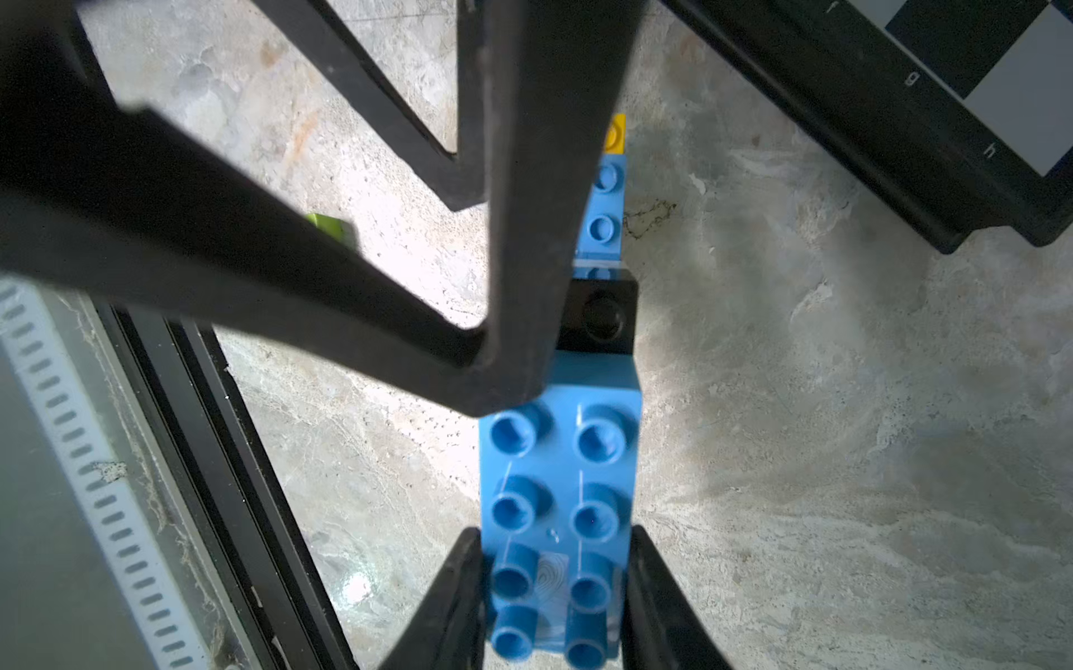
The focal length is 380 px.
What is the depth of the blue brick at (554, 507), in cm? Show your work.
Actual size ≈ 2.8 cm
Endpoints: (481, 502), (630, 514)
Size in pixels = √((630 − 481)² + (514 − 502)²) = 149 px
Depth = focal length × actual size ÷ size in pixels = 380 × 2.8 ÷ 149 = 7.1 cm
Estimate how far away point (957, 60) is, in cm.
14.2
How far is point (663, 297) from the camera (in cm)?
20.2
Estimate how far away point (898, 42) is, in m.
0.143
